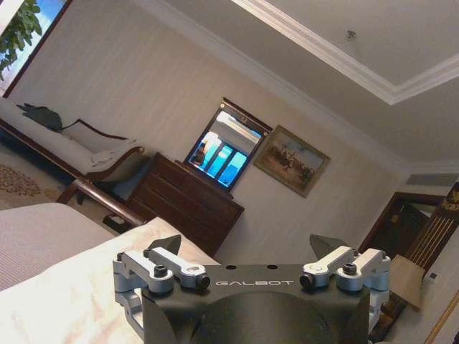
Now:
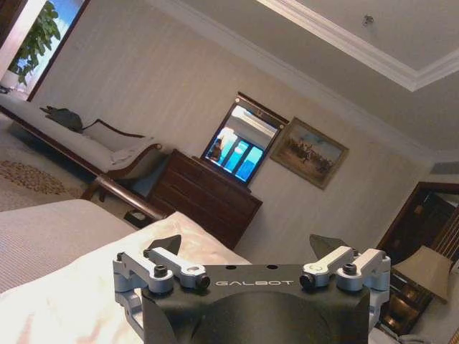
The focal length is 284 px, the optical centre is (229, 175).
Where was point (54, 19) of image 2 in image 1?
[36, 14]
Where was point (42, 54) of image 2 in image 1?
[22, 49]
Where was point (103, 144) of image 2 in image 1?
[83, 145]
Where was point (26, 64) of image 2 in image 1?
[4, 58]
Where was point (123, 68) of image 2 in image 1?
[107, 68]
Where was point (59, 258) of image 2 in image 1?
[30, 265]
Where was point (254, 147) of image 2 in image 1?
[237, 152]
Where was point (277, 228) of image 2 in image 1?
[258, 234]
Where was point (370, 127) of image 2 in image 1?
[351, 138]
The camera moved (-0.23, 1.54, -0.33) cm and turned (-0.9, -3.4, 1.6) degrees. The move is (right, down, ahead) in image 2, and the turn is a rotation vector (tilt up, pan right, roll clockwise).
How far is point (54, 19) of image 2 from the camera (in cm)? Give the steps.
Match in image 1: (36, 14)
Lens distortion: small
With the camera's turn undone = (36, 14) rotated by (0.9, 3.4, -1.6) degrees = (54, 19)
Parallax in x = 54 − 54 = 0 px, too small to triangulate
Depth by eye ≈ 437.3 cm
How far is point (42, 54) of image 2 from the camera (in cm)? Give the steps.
Match in image 1: (22, 49)
Lens distortion: small
With the camera's turn undone = (22, 49) rotated by (0.9, 3.4, -1.6) degrees = (42, 54)
Parallax in x = 42 − 42 = 0 px, too small to triangulate
Depth by eye ≈ 452.1 cm
